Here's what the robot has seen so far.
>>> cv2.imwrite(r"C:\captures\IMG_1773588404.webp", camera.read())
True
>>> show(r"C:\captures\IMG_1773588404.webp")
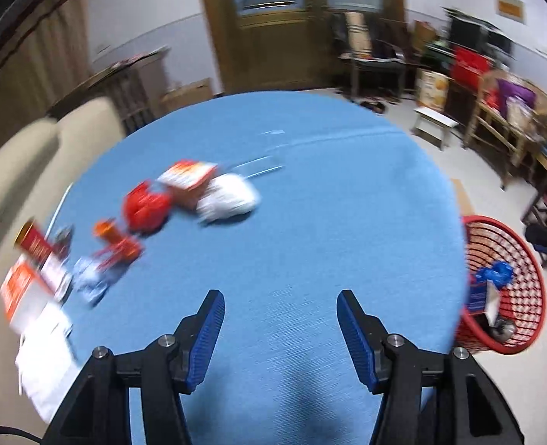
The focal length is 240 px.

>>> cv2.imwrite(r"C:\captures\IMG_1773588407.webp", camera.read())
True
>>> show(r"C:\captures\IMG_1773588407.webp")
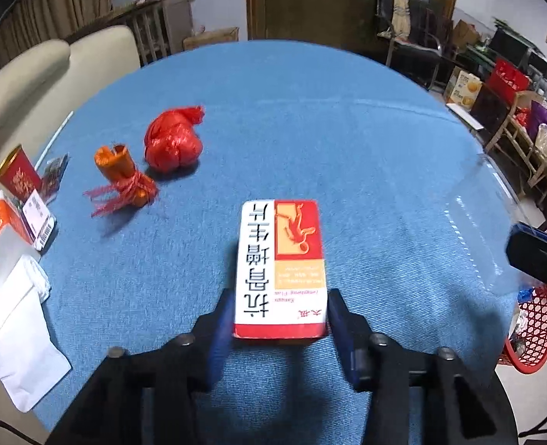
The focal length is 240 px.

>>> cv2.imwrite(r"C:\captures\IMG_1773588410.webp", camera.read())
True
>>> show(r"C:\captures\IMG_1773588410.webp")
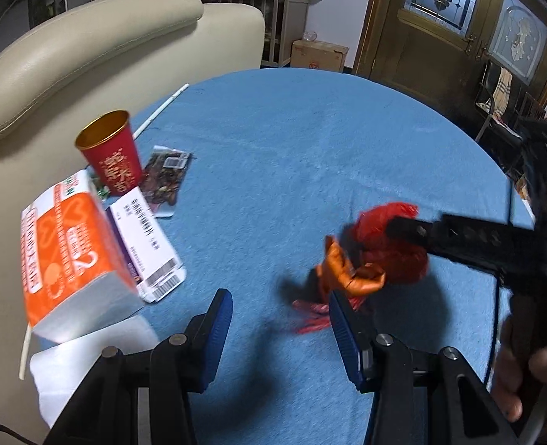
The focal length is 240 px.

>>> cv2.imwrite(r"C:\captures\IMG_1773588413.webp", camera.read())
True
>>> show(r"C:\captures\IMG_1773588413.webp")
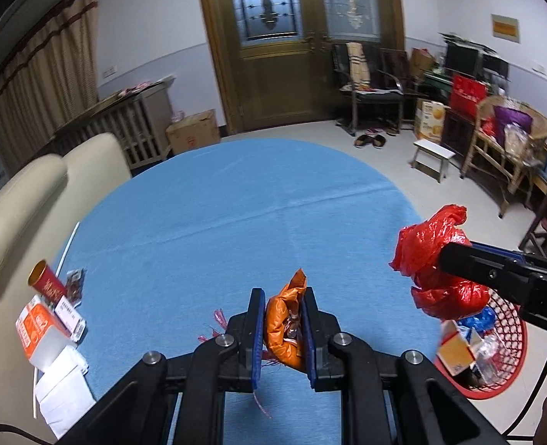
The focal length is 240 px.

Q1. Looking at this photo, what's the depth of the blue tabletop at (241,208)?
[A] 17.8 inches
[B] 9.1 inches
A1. [A]

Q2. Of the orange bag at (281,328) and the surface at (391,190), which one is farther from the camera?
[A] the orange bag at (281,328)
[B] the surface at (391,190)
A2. [B]

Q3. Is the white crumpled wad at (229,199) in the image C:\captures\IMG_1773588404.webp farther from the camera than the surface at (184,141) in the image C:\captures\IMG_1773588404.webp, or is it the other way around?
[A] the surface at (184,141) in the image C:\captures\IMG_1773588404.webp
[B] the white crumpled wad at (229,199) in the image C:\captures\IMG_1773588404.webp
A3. [A]

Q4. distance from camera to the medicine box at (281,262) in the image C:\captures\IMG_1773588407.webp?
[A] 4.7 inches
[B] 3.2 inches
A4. [A]

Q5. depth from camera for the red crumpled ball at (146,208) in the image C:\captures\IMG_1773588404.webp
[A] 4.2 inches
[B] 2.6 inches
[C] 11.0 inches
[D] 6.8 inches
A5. [C]

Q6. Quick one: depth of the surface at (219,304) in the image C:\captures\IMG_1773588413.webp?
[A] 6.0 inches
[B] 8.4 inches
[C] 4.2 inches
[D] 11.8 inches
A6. [D]

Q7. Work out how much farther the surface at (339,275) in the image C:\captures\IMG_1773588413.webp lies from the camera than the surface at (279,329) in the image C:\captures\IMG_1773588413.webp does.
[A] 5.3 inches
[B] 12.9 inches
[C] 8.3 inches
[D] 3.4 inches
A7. [C]

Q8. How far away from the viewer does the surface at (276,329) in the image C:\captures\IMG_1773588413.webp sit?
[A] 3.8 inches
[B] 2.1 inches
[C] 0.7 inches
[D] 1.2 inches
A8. [A]

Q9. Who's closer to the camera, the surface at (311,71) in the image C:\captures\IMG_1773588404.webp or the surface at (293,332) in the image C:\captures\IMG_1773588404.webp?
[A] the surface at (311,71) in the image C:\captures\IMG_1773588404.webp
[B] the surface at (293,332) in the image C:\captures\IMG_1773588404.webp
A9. [B]

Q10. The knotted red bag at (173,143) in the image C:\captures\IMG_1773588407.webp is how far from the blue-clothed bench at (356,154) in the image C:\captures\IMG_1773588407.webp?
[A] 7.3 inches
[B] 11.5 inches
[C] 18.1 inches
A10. [A]

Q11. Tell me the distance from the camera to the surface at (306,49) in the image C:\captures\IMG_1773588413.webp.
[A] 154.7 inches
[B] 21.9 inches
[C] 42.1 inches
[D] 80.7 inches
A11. [D]

